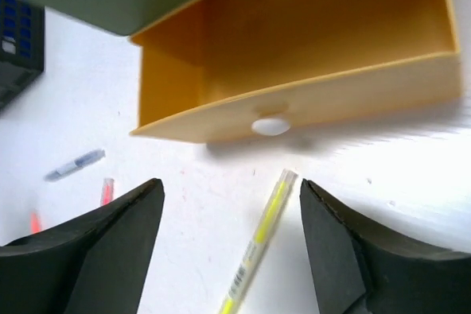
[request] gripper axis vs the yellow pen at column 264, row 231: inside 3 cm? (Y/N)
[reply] N
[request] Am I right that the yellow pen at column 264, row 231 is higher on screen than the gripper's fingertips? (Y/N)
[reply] N
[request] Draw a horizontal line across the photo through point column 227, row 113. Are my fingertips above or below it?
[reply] Below
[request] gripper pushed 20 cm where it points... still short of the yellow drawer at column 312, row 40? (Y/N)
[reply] N
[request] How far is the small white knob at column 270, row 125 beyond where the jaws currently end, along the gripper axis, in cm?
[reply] 3.8 cm
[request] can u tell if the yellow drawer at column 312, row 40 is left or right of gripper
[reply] Right
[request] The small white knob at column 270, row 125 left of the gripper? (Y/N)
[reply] N
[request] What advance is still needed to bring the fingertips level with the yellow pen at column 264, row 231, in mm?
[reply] 12 mm
